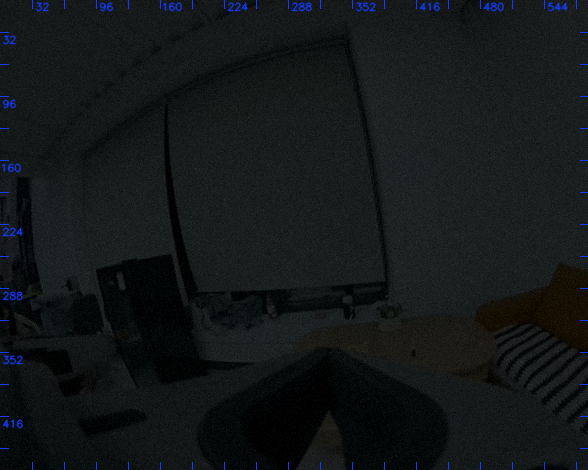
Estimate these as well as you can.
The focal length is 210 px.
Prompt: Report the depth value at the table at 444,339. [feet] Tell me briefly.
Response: About 2.4 feet from the camera.

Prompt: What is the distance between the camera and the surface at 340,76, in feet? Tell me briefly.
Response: Close to 4.4 feet.

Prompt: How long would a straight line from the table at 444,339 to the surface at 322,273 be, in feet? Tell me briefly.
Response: roughly 2.9 feet

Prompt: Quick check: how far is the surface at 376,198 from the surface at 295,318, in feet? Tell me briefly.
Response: They're about 3.6 feet apart.

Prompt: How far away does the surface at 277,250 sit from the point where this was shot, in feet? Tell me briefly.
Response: Roughly 5.1 feet from the viewpoint.

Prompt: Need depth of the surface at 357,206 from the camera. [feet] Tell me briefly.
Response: Around 4.5 feet.

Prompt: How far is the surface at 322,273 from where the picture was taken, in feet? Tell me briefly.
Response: Somewhere near 4.8 feet.

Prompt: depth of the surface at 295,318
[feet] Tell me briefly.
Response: 5.1 feet or so.

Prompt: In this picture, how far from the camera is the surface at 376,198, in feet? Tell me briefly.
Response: Its depth is about 4.3 feet.

